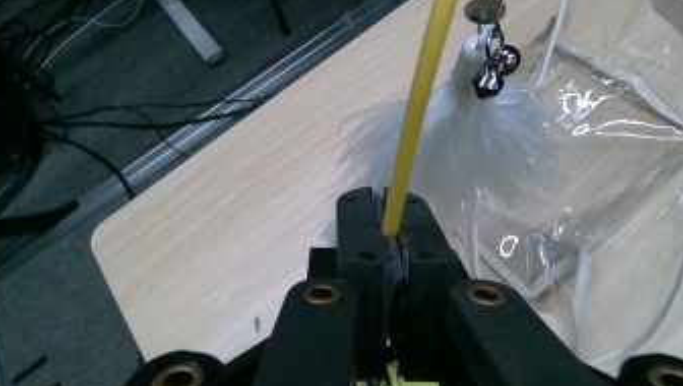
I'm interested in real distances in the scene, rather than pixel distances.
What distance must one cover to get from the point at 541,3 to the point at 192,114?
1.141m

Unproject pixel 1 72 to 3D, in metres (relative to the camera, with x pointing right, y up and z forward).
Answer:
(-1.125, 0.399, 1.450)

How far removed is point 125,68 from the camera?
157.3cm

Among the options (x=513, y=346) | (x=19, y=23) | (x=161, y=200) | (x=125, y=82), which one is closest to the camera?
(x=513, y=346)

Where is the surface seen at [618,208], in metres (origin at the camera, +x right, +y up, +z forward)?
(0.262, -0.015, 0.416)

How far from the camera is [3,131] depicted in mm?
1342

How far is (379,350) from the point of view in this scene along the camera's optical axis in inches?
3.42

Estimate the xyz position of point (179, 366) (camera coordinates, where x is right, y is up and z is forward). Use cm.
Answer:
(-2.2, -2.4, 6.0)

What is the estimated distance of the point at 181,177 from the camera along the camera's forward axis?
20.63 inches

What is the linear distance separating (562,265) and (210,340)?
0.339m

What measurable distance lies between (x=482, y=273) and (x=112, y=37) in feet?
5.656

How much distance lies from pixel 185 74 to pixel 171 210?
1.136 metres

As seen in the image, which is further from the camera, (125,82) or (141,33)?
(141,33)

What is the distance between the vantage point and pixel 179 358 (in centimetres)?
6.1

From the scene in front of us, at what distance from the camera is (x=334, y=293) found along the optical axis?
0.244ft

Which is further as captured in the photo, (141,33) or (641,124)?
(141,33)

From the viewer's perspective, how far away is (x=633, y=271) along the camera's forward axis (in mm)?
390

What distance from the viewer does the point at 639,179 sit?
42.5cm

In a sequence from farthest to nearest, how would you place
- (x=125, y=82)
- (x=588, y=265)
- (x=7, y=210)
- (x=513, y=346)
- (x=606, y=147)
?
(x=125, y=82)
(x=7, y=210)
(x=606, y=147)
(x=588, y=265)
(x=513, y=346)

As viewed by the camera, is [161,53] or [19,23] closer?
[161,53]

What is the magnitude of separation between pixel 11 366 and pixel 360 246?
4.778 feet

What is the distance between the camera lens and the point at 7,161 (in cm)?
141.5

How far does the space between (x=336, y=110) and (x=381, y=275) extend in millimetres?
455
